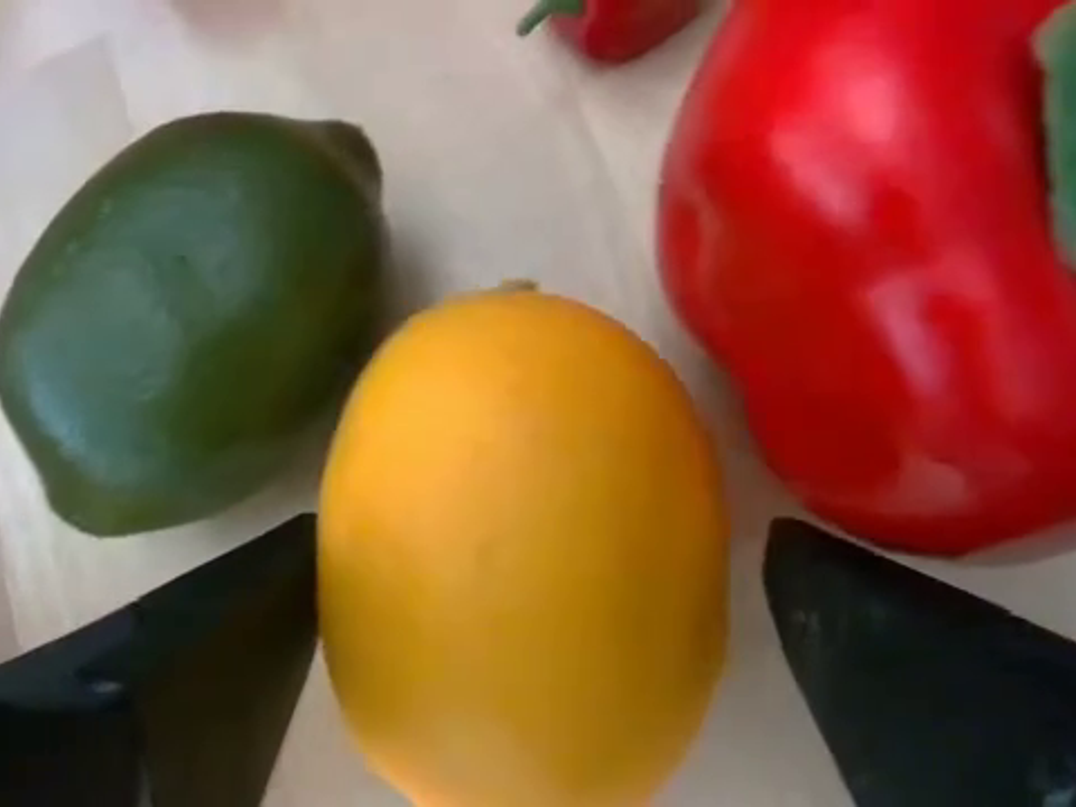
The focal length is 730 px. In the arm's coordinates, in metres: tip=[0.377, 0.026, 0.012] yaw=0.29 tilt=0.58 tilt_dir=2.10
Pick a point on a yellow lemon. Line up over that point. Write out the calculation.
Yellow lemon: pixel (525, 539)
Where the gripper would land: (553, 537)
Gap right in the picture ≈ -0.001 m
Gap up in the picture ≈ -0.001 m
Picture right, in the arm's axes = (cos(yaw), sin(yaw)) = (cos(0.29), sin(0.29)) = (0.958, 0.286)
Picture up, in the arm's axes = (-sin(yaw), cos(yaw)) = (-0.286, 0.958)
Move = gap right × picture right + gap up × picture up = -0.001 × (0.958, 0.286) + (-0.001) × (-0.286, 0.958) = (-0.001, -0.001) m
Target = tip + move = (0.377, 0.026) + (-0.001, -0.001) = (0.376, 0.025) m
Distance to move = √((-0.001)² + (-0.001)²) = 0.001 m
Lined up before the move (within 0.02 m)? 0.001 < 0.02, so yes
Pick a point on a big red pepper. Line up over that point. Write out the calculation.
Big red pepper: pixel (884, 249)
Where the gripper would land: (553, 537)
Gap right in the picture ≈ 0.034 m
Gap up in the picture ≈ 0.024 m
Picture right, in the arm's axes = (cos(yaw), sin(yaw)) = (cos(0.29), sin(0.29)) = (0.958, 0.286)
Picture up, in the arm's axes = (-sin(yaw), cos(yaw)) = (-0.286, 0.958)
Move = gap right × picture right + gap up × picture up = 0.034 × (0.958, 0.286) + 0.024 × (-0.286, 0.958) = (0.026, 0.033) m
Target = tip + move = (0.377, 0.026) + (0.026, 0.033) = (0.403, 0.059) m
Distance to move = √(0.026² + 0.033²) = 0.042 m
Lined up before the move (within 0.02 m)? 0.042 ≥ 0.02, so no
